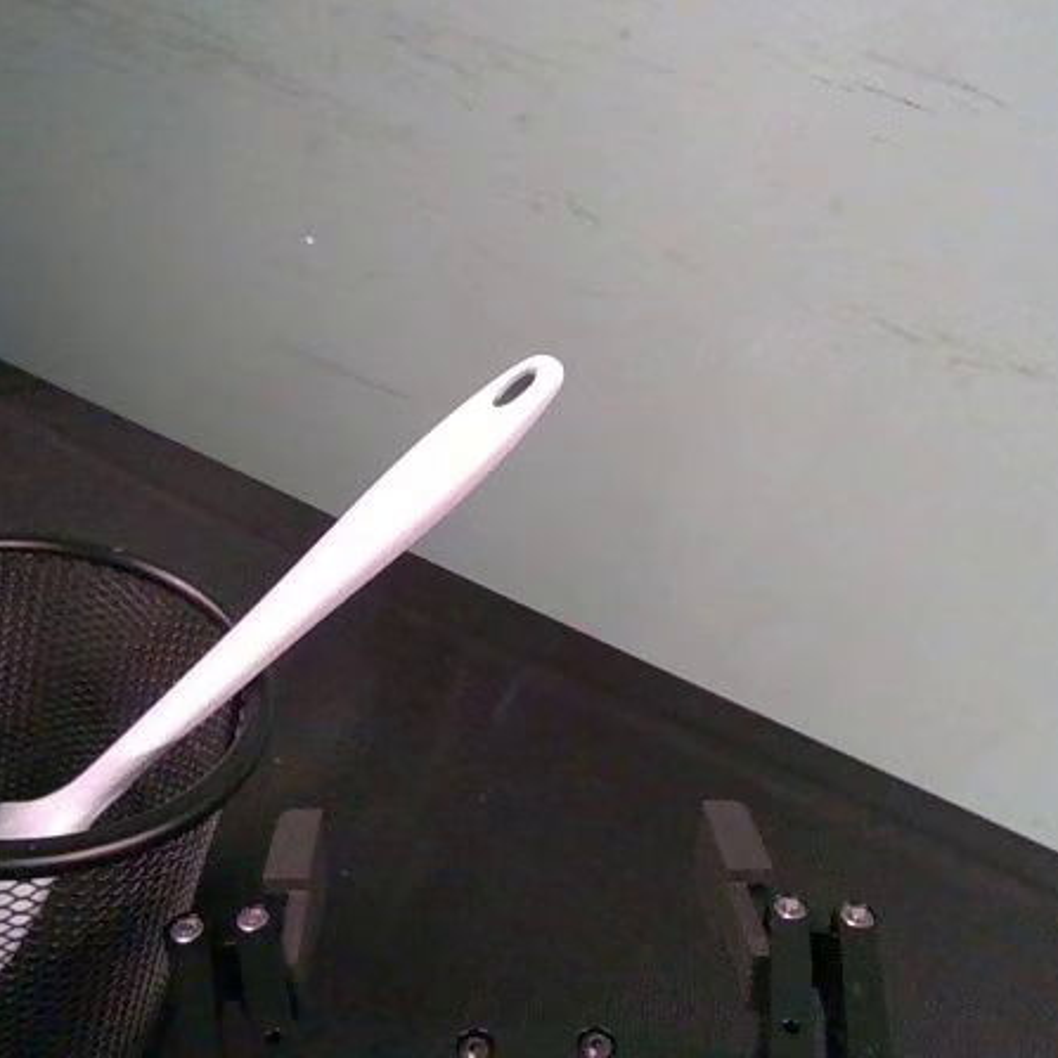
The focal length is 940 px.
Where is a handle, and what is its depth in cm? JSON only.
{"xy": [431, 479], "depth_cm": 18.3}
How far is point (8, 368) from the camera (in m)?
0.470
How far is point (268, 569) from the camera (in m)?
0.396
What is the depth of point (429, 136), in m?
0.672
